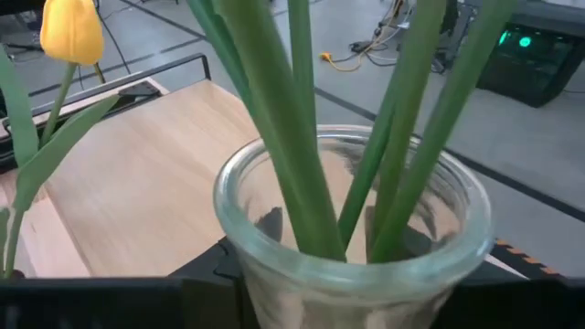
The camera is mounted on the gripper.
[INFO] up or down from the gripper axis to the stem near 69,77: Up.
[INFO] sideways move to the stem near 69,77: 16.4 cm to the left.
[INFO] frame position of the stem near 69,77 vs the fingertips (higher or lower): Higher.
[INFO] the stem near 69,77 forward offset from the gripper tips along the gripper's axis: 11.4 cm.
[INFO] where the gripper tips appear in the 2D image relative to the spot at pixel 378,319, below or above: Above.
